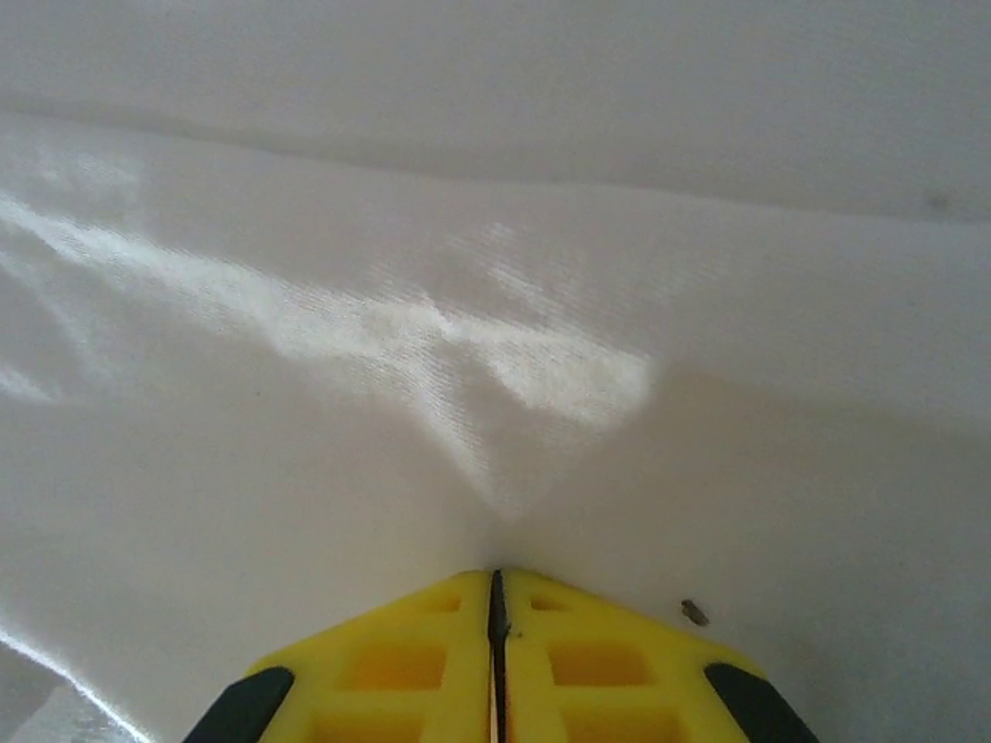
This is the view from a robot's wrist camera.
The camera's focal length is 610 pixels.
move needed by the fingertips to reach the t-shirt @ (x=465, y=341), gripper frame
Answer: 0.5 cm to the left, 3.8 cm up and 1.2 cm forward
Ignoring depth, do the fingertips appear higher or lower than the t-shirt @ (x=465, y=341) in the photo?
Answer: lower
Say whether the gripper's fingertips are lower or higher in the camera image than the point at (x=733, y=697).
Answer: higher
